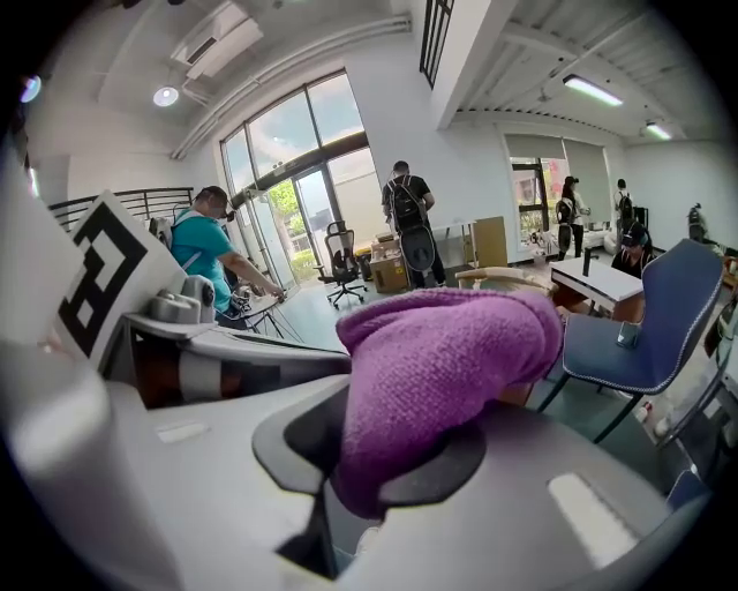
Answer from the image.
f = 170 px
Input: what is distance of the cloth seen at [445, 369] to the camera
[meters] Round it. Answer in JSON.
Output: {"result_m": 0.05}
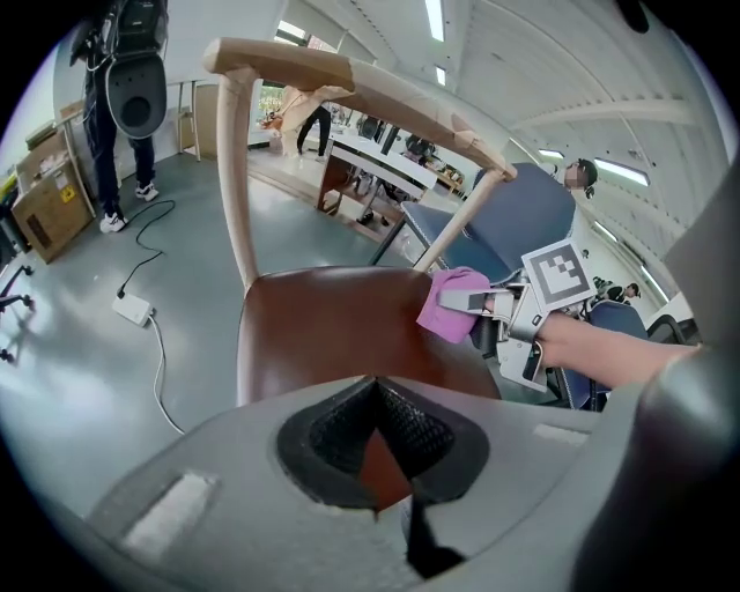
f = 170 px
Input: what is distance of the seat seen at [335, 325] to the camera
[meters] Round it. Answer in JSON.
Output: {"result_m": 0.23}
